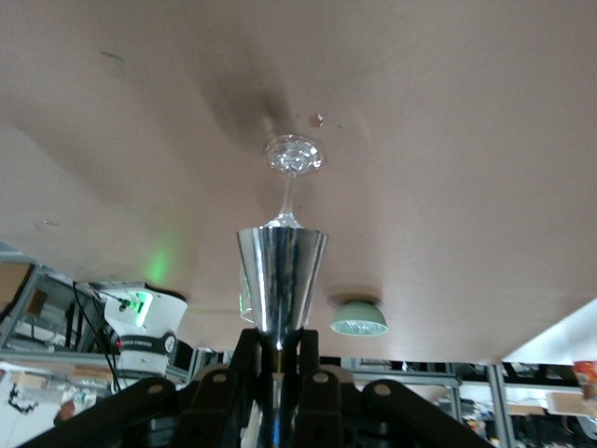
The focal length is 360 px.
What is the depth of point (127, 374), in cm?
79.8
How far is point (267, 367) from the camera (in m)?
0.14
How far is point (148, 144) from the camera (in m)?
0.43
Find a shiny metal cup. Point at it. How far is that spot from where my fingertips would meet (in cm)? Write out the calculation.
Where the fingertips would meet: at (278, 364), depth ≈ 16.4 cm
Shiny metal cup: at (281, 256), depth ≈ 14.5 cm
Ahead = object depth - fingertip depth = 14.5 - 16.4 = -1.9 cm
Right of the fingertips ≈ 0.2 cm
Down from the fingertips ≈ -5.1 cm
Straight-line distance = √(ahead² + right² + down²) = √((-1.9)² + 0.2² + (-5.1)²) = 5.4 cm
